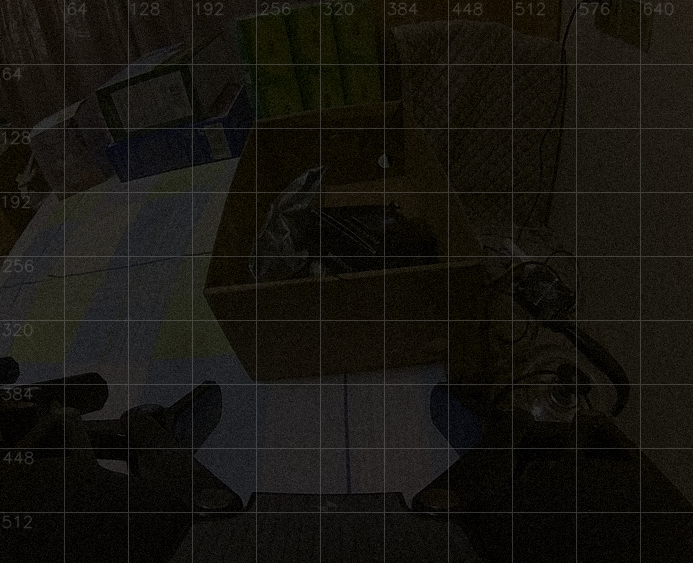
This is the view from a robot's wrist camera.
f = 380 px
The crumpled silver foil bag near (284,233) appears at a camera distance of 38 cm.
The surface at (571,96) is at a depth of 71 cm.
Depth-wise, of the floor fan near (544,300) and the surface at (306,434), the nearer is the surface at (306,434).
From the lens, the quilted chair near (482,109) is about 77 cm away.
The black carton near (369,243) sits 33 cm from the camera.
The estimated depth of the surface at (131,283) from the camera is 49 cm.
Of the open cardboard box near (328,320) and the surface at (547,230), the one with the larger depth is the surface at (547,230).
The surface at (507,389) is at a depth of 52 cm.
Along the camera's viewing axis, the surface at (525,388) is 50 cm out.
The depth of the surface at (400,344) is 33 cm.
